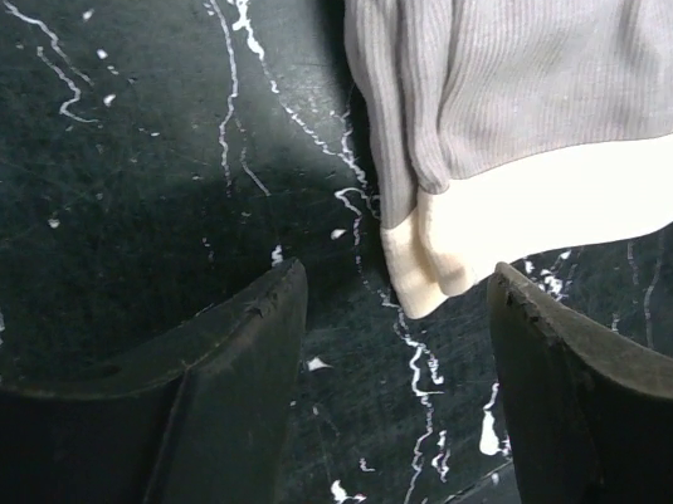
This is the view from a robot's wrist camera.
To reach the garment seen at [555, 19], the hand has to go right.
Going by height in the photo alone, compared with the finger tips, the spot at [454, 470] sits lower.
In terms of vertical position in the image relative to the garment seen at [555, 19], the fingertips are further down.
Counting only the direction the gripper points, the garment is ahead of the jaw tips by 38 millimetres.
